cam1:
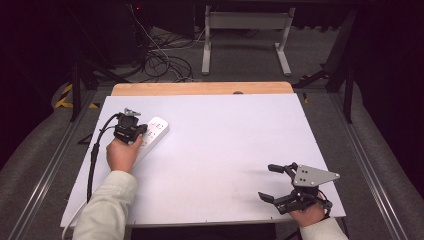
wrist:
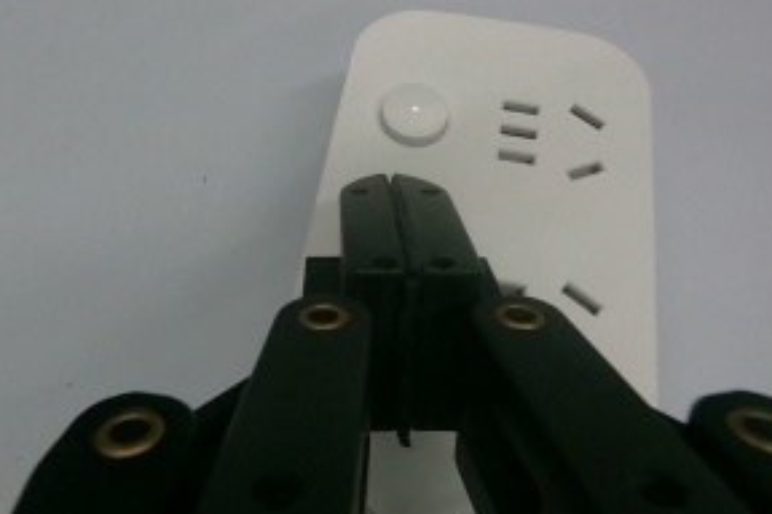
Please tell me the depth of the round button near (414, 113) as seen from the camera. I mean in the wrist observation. 12.6 cm
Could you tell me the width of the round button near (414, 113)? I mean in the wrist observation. 1.5 cm
